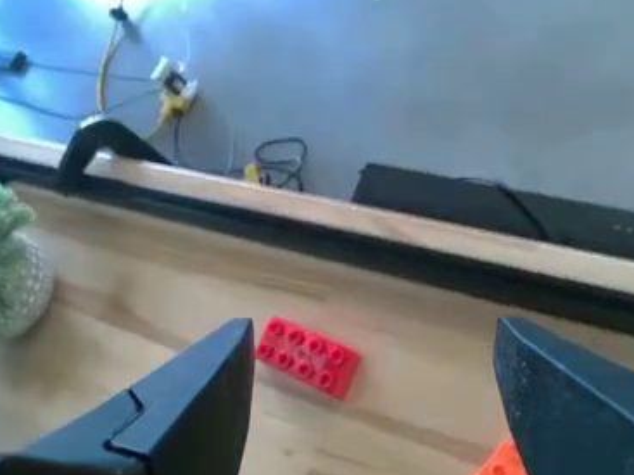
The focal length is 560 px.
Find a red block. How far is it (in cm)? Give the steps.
Location: (303, 353)
Endpoints: (264, 333), (352, 377)
Span in pixels = √((352 − 264)² + (377 − 333)²) = 98 px
Physical span ≈ 6.6 cm
Distance from the camera = focal length × physical span / span in pixels = 560 × 6.6 / 98 = 37.7 cm
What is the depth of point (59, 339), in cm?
46.4
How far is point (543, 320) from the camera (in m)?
0.346
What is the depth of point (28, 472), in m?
0.038
